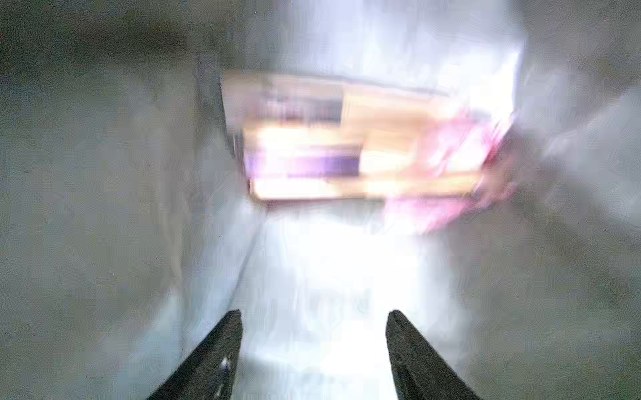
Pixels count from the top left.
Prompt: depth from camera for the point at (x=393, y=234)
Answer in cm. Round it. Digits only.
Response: 21

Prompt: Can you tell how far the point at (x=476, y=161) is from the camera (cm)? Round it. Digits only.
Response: 21

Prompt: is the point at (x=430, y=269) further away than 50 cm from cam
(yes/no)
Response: no

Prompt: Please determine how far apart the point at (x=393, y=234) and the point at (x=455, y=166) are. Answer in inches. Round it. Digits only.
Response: 3

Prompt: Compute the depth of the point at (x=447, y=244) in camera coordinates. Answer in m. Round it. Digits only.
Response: 0.20

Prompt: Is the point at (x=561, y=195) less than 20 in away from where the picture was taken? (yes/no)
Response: yes

